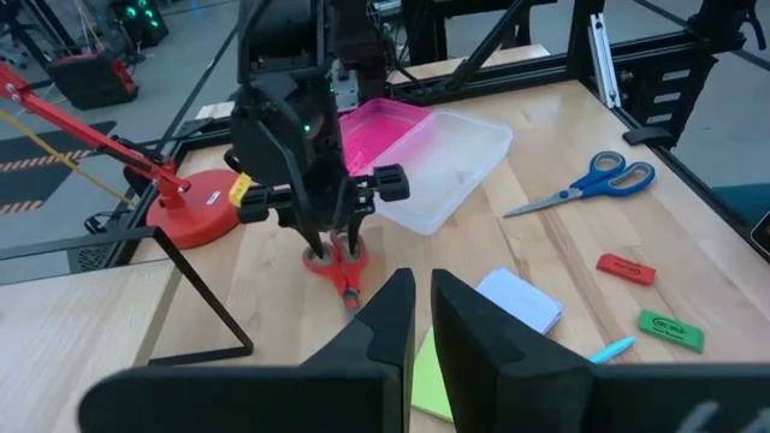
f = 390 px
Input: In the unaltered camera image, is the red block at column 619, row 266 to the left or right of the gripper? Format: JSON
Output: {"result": "right"}
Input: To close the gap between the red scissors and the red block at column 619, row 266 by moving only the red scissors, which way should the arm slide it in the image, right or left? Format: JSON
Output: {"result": "right"}
